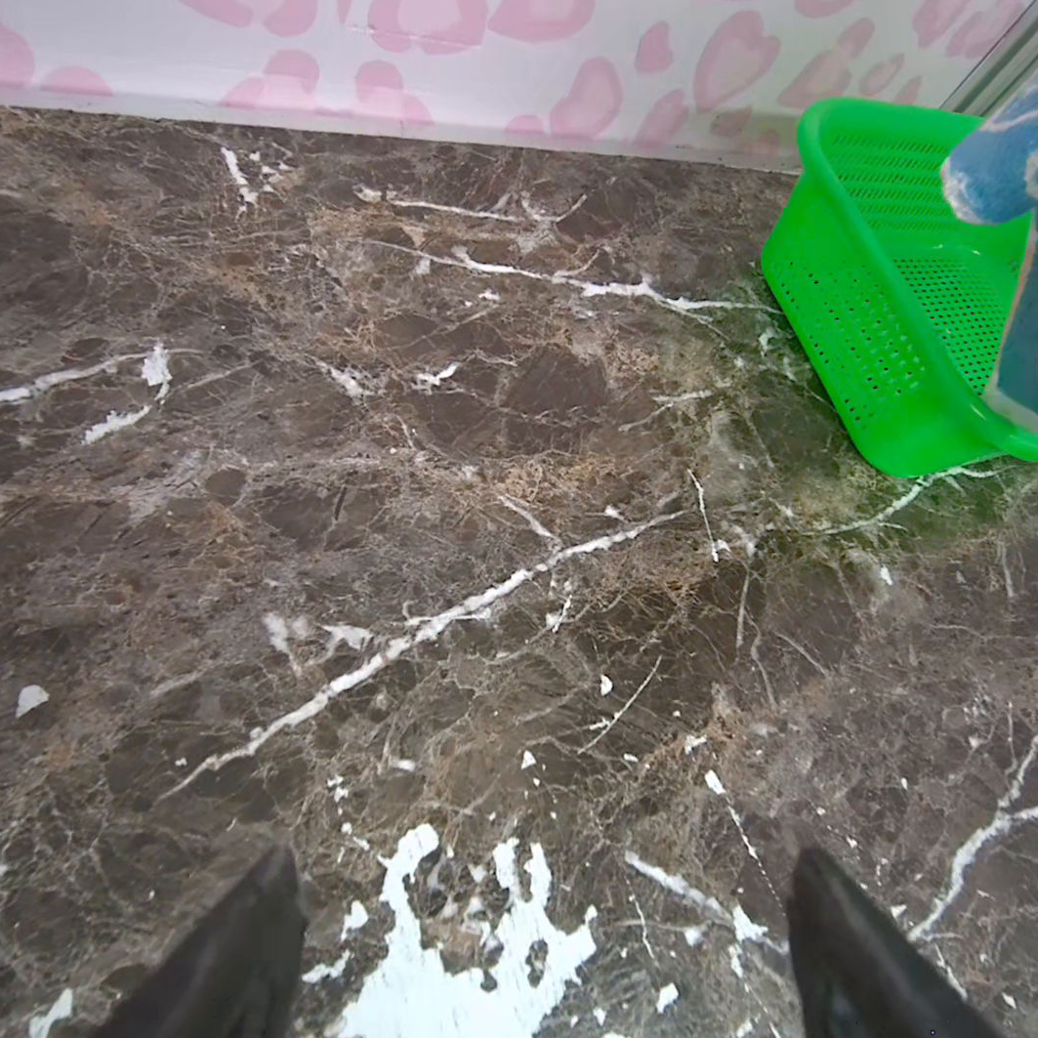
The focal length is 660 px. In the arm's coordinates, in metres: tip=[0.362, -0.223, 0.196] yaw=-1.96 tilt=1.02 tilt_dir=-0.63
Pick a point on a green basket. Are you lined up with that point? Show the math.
Green basket: pixel (885, 312)
Going straight down, the gripper lands at: (356, 900)
Offset right in the picture ~ 0.266 m
Offset up in the picture ~ 0.287 m
Picture right, in the arm's axes = (cos(yaw), sin(yaw)) = (cos(-1.96), sin(-1.96)) = (-0.379, -0.925)
Picture up, in the arm's axes = (-sin(yaw), cos(yaw)) = (0.925, -0.379)
Move = offset right * picture right + offset up * picture up = 0.266 * (-0.379, -0.925) + 0.287 * (0.925, -0.379) = (0.165, -0.355) m
Goal = tip + move = (0.362, -0.223) + (0.165, -0.355) = (0.527, -0.578) m
Distance to move = sqrt(0.165**2 + (-0.355)**2) = 0.391 m
Lined up (within 0.02 m)? 0.391 >= 0.02, so no
